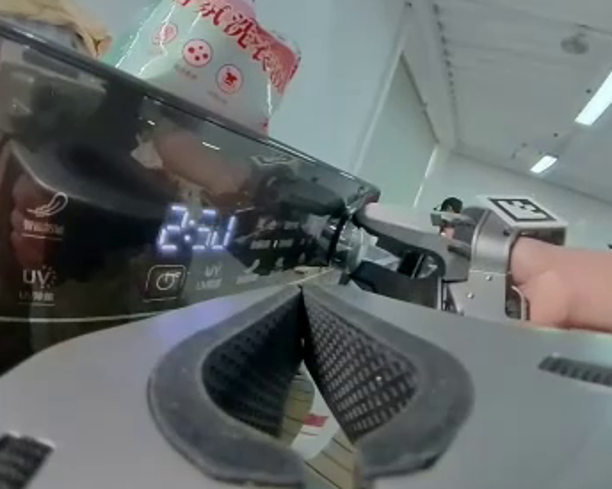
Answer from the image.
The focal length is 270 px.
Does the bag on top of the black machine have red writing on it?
Yes, it does.
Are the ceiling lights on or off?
The ceiling lights are on.
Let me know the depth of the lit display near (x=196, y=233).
~12 cm.
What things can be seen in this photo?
A glossy black appliance panel, a bag with red writing, gripper jaws, another gripper with a marker, a person's arm or hand, ceiling lights
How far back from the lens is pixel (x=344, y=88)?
~141 cm.
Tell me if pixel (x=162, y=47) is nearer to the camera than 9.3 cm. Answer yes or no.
No.
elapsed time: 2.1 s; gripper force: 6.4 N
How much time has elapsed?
The elapsed time is 2.1 s.
